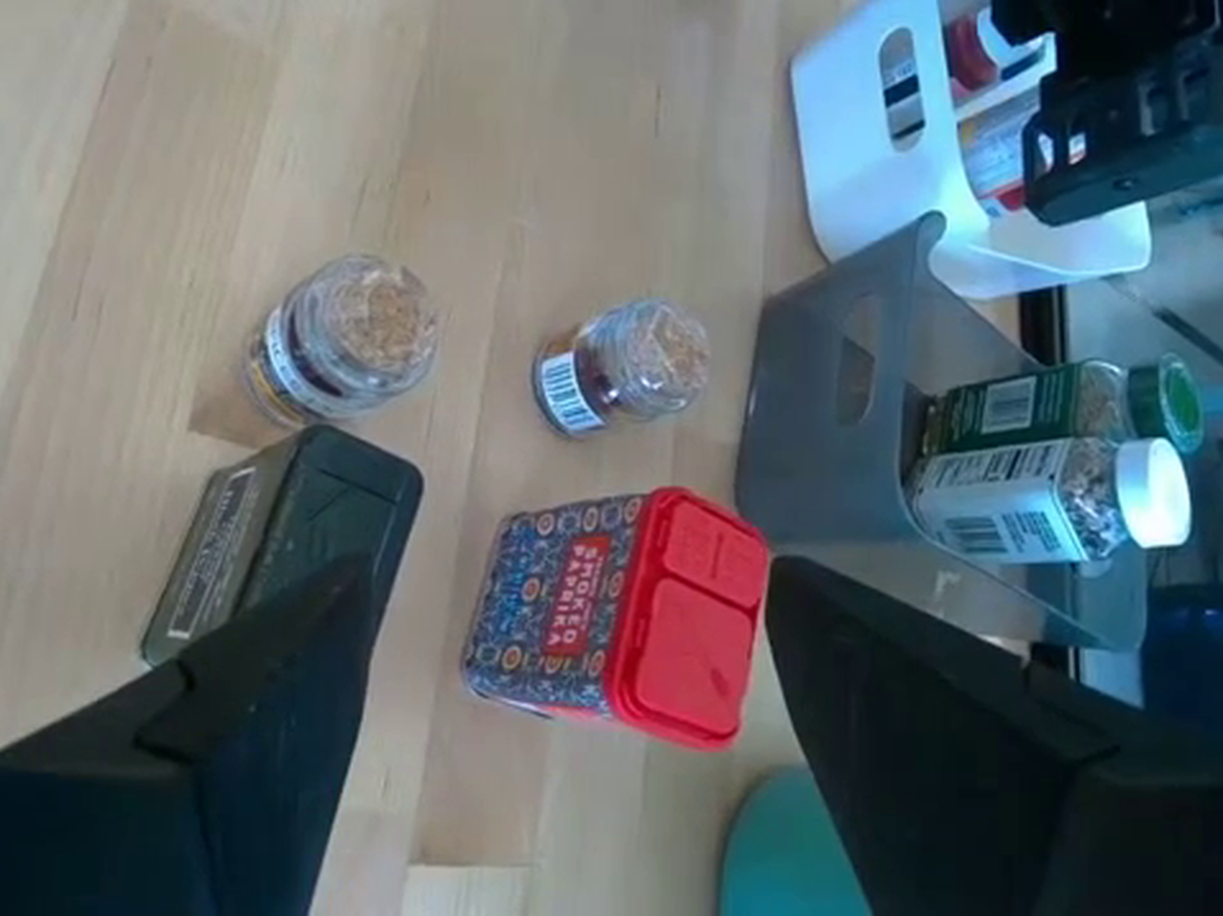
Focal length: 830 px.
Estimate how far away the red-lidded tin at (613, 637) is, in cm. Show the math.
True size ≈ 6.2 cm
Endpoints: (596, 717), (645, 497)
Size in pixels = √((645 − 596)² + (717 − 497)²) = 225 px
Distance = focal length × true size ÷ size in pixels = 830 × 6.2 ÷ 225 = 22.9 cm
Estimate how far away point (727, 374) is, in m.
0.37
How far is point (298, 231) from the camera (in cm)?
26.6
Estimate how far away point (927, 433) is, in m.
0.44
